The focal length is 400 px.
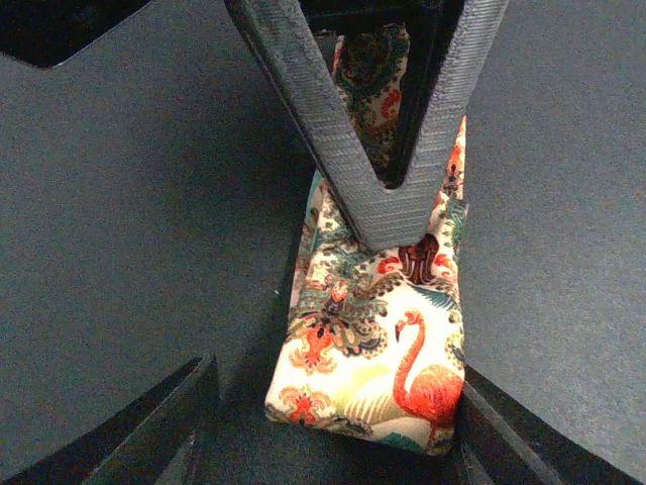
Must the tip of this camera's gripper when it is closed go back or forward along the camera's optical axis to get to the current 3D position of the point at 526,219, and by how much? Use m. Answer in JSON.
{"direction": "forward", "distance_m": 0.020}

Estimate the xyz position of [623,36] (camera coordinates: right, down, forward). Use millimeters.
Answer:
(108, -75, 141)

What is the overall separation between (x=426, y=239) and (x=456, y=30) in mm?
45

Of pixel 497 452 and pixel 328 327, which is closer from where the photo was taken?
pixel 497 452

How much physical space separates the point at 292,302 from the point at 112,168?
81mm

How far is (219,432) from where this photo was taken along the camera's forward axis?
0.321 ft

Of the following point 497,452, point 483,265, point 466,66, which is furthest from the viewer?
point 483,265

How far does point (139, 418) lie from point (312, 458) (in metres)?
0.047

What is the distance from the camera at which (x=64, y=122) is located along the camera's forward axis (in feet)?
0.464

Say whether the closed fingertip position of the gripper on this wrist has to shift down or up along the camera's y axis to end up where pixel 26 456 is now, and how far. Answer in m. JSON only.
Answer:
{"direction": "down", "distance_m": 0.020}

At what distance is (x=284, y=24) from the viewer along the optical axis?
7.3 centimetres

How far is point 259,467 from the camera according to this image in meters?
0.094

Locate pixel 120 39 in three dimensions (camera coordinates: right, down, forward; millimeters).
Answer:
(-81, -82, 157)

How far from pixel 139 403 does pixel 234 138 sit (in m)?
0.091

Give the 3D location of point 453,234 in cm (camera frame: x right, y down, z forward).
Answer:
(3.2, -0.3, 9.7)

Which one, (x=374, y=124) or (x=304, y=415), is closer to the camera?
(x=304, y=415)

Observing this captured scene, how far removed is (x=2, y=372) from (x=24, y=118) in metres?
0.091

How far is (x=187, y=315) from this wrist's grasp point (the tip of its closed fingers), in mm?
44

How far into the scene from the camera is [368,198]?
0.294ft

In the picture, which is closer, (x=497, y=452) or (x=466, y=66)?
(x=497, y=452)

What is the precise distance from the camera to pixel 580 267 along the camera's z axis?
109 millimetres

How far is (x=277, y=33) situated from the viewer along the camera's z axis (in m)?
0.074

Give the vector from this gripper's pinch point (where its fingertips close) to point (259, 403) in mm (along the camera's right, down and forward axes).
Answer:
(-17, 7, 4)

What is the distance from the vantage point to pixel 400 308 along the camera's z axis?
8.6 cm

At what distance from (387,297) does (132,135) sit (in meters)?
0.107

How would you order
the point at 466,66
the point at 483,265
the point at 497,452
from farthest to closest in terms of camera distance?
the point at 483,265 > the point at 466,66 > the point at 497,452

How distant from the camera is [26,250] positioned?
0.399ft
